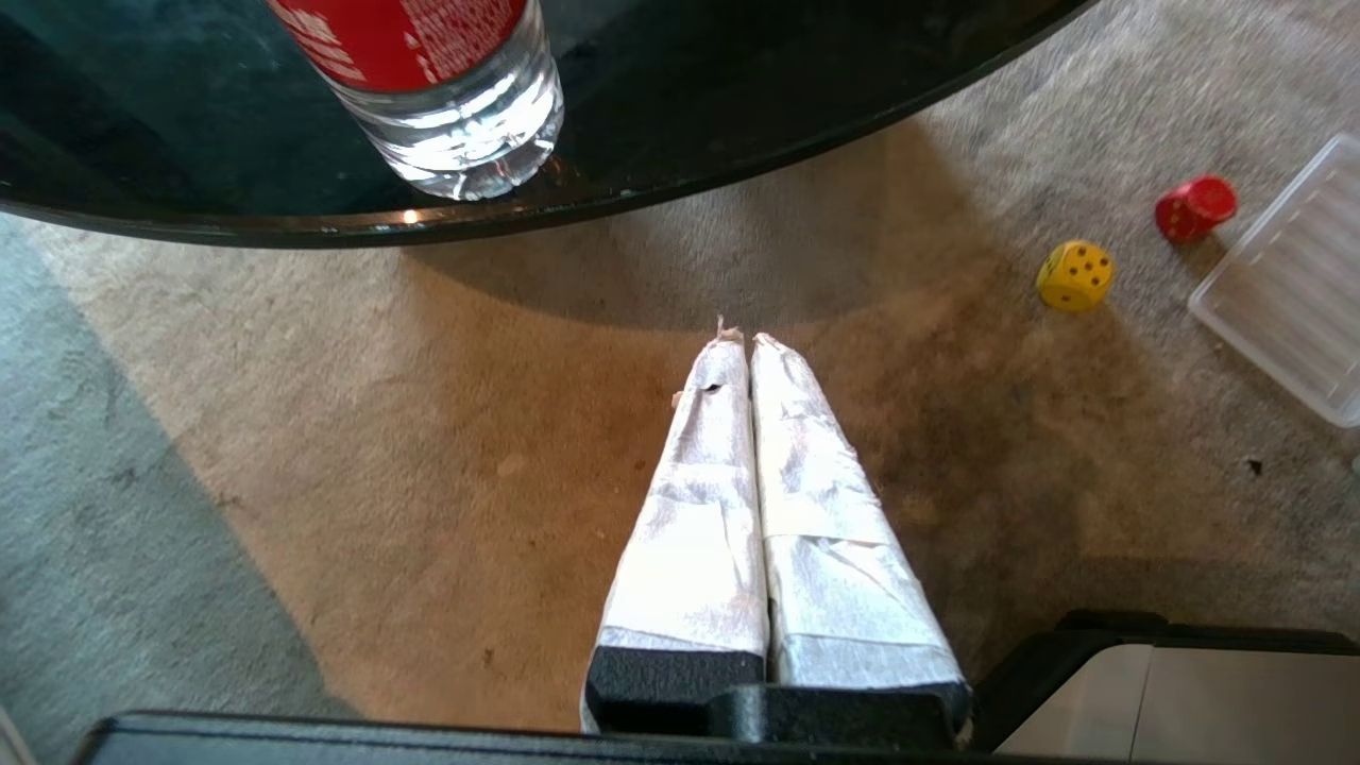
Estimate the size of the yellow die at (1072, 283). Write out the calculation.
Actual span ≈ 6.9 cm
Edges: (1064, 310), (1087, 241)
Apparent span = √((1087 − 1064)² + (310 − 241)²) = 73 px
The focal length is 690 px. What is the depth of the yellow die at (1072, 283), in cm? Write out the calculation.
Depth = focal length × actual span ÷ apparent span = 690 × 6.9 ÷ 73 = 65.2 cm
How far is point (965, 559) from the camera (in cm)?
65.3
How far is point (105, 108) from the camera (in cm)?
25.8
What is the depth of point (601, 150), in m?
0.252
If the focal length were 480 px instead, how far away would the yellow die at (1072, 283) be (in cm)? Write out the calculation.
Depth = focal length × actual span ÷ apparent span = 480 × 6.9 ÷ 73 = 45.4 cm
